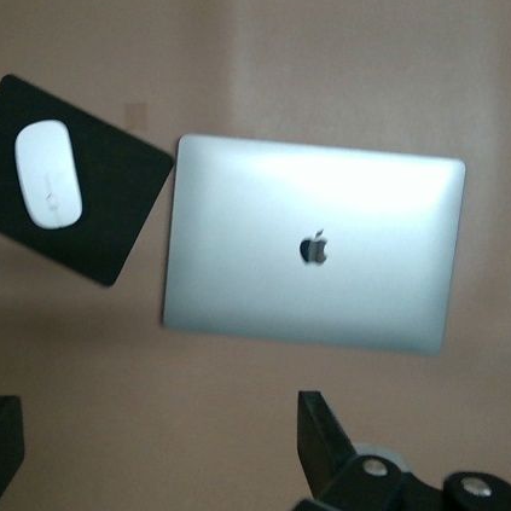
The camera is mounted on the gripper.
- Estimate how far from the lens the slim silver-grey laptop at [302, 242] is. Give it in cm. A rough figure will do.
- about 50 centimeters
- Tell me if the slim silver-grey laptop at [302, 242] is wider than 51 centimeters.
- no
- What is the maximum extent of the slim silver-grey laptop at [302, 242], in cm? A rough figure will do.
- about 30 centimeters
